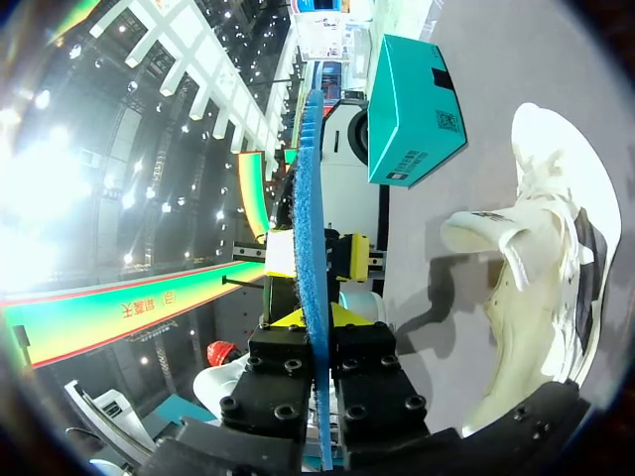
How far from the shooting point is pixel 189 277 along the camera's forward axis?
5096 mm

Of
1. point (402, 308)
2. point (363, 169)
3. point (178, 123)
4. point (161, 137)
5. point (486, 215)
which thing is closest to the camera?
point (486, 215)

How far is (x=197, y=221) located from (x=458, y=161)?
21.437 ft

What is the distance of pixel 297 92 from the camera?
6.724m

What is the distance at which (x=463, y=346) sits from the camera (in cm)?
25.3

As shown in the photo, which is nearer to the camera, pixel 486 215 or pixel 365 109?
pixel 486 215

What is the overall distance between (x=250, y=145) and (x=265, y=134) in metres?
0.658

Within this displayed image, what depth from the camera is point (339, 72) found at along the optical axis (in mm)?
5887

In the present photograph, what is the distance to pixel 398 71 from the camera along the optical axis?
0.996ft

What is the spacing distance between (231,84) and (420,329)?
25.484ft

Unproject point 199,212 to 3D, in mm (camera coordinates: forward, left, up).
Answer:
(5561, 3671, 468)

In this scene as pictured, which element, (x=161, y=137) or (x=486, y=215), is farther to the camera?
(x=161, y=137)

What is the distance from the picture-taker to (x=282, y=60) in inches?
245.59

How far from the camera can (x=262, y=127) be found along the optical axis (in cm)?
672.2

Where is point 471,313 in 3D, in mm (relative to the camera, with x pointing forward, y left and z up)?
(257, -243, -139)

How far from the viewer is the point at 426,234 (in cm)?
49.8

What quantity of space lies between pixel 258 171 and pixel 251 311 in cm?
447.2

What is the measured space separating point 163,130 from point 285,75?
5011 mm

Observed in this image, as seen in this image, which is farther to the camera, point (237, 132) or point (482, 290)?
point (237, 132)

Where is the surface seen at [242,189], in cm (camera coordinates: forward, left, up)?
(630.1, 253.2, 122.3)

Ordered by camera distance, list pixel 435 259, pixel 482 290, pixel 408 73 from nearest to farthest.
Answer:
pixel 482 290 → pixel 408 73 → pixel 435 259

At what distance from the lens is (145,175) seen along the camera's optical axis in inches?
144.90

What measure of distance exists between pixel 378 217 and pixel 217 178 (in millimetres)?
5559
